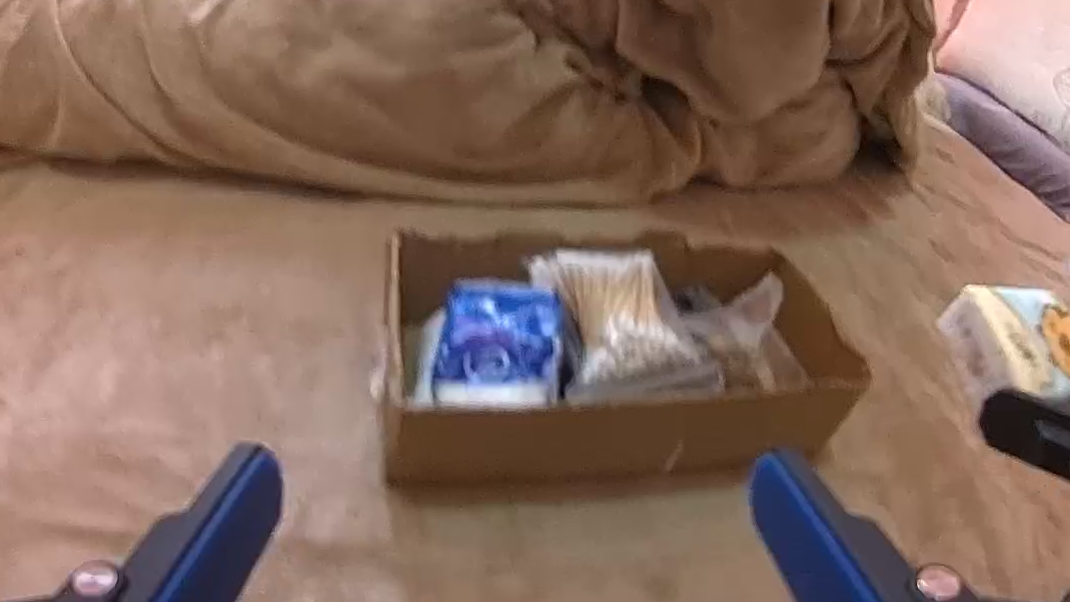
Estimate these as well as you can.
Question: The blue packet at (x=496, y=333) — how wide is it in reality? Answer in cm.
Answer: Approximately 5.6 centimeters.

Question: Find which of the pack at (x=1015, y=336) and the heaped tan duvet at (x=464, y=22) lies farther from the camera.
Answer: The heaped tan duvet.

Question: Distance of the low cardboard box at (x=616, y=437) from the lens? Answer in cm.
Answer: Approximately 27.5 centimeters.

